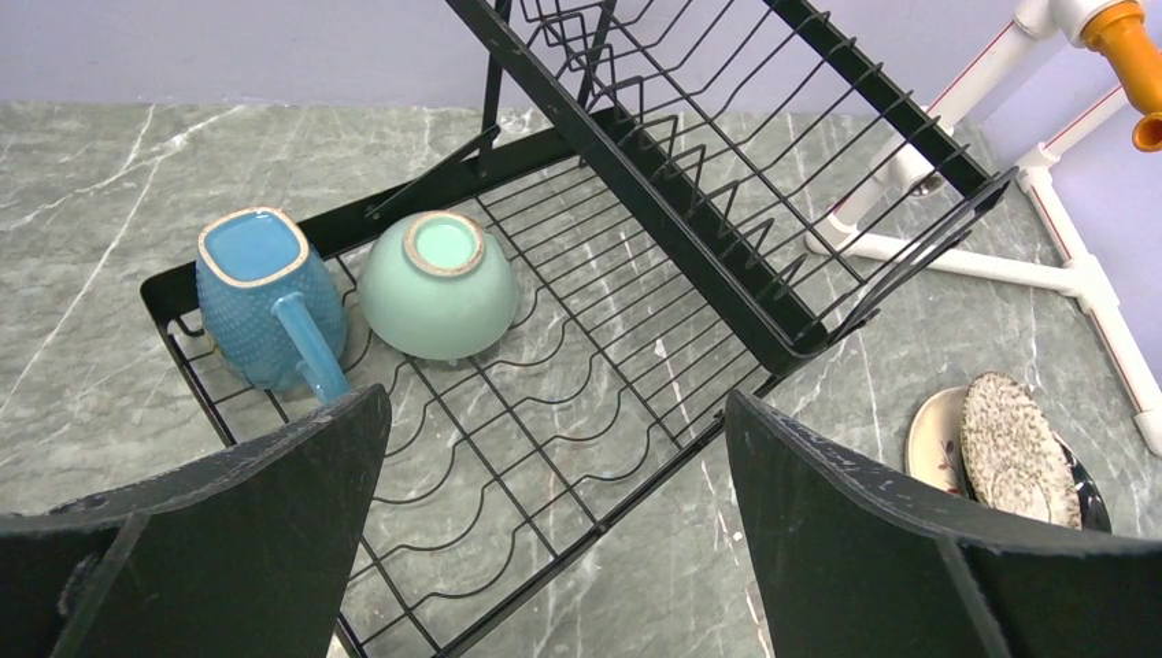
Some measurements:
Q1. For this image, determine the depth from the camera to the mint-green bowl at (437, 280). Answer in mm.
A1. 396 mm

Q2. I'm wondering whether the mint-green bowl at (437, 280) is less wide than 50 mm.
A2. nope

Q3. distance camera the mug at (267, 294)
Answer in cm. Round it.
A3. 32 cm

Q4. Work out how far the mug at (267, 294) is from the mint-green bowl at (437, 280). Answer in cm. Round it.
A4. 11 cm

